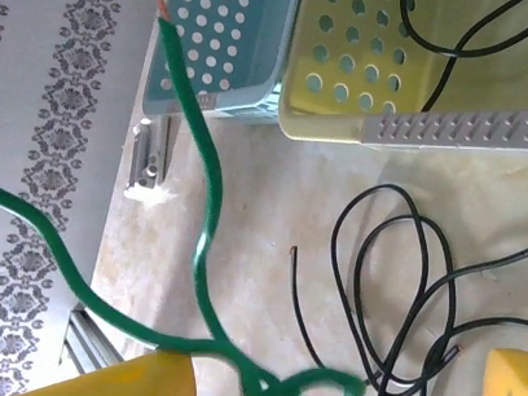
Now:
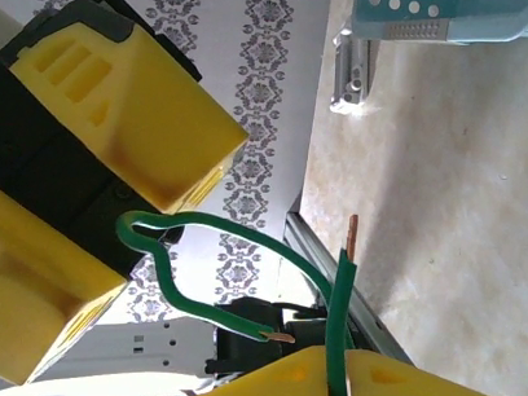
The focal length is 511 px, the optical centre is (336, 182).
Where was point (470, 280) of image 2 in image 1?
[244, 344]
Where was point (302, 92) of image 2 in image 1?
[99, 182]
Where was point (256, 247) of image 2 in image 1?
[28, 353]
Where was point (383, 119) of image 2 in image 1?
[176, 203]
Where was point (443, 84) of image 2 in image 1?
[228, 167]
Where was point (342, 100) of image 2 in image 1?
[137, 184]
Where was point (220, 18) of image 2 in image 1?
[13, 100]
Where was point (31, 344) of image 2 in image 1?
moved
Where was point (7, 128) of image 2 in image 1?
out of view
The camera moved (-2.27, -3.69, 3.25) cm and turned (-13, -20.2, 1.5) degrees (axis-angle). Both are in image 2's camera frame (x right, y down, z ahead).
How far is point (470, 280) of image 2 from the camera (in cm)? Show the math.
Match in image 1: (244, 344)
Lens distortion: small
Without the rotation = (244, 344) rotated by (13, 20.2, -1.5) degrees = (429, 222)
Shift in y = 222 − 280 = -58 px
Pixels from centre = 222 − 182 = 40 px
Depth = (focal length × move down − pixels from centre × move ahead) / shift = (511 × (-3.69) − 40 × 3.25) / (-58) = (-1885.59 − 130) / (-58) = -2015.59 / (-58) = 34.8 cm
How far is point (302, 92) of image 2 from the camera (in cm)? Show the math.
Match in image 1: (99, 182)
Lens distortion: small
Without the rotation = (99, 182) rotated by (13, 20.2, -1.5) degrees = (290, 72)
Shift in y = 72 − 92 = -20 px
Pixels from centre = 72 − 182 = -110 px
Depth = (focal length × move down − pixels from centre × move ahead) / shift = (511 × (-3.69) − (-110) × 3.25) / (-20) = (-1885.59 − (-357.5)) / (-20) = -1528.09 / (-20) = 76.4 cm
